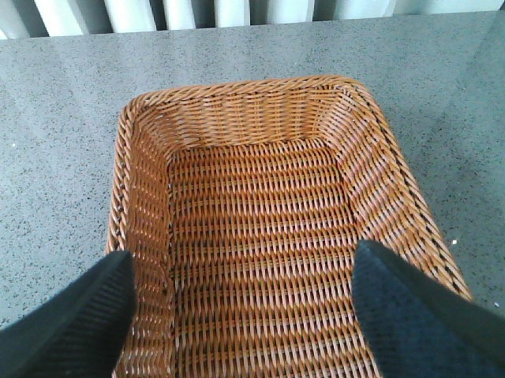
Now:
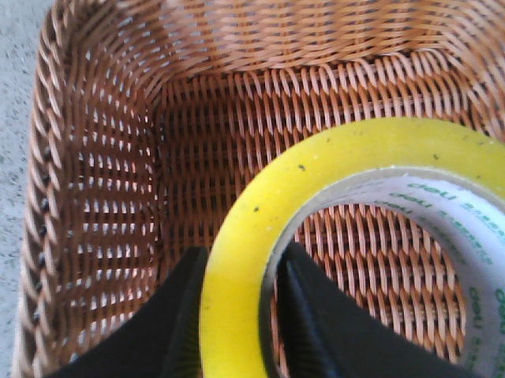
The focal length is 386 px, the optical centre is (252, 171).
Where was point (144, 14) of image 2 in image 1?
[169, 113]
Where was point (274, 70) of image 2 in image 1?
[234, 146]
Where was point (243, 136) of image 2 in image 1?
[218, 176]
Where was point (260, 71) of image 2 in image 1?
[227, 146]
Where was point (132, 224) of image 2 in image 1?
[157, 214]
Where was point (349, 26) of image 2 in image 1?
[272, 124]
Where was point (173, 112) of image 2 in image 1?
[179, 166]
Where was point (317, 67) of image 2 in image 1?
[258, 144]
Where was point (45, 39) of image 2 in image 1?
[123, 118]
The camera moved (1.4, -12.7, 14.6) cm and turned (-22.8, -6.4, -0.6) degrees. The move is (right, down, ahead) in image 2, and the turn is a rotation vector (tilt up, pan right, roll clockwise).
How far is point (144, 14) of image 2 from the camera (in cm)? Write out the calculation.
Same point in image 1: (169, 113)
Lens distortion: small
With the camera's turn undone = (169, 113) rotated by (22.8, 6.4, 0.6) degrees = (206, -62)
Disparity in y = -62 - 14 = -76 px
Pixels from centre = -62 - 171 = -233 px
Depth = (focal length * move down - pixels from centre * move ahead) / disparity = (386 * (-12.7) - (-233) * 14.6) / (-76) = (-4902.2 - (-3401.8)) / (-76) = -1500.4 / (-76) = 19.7 cm
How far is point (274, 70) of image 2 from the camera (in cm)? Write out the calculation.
Same point in image 1: (234, 146)
Lens distortion: small
With the camera's turn undone = (234, 146) rotated by (22.8, 6.4, 0.6) degrees = (279, -22)
Disparity in y = -22 - 70 = -92 px
Pixels from centre = -22 - 171 = -193 px
Depth = (focal length * move down - pixels from centre * move ahead) / disparity = (386 * (-12.7) - (-193) * 14.6) / (-92) = (-4902.2 - (-2817.8)) / (-92) = -2084.4 / (-92) = 22.7 cm
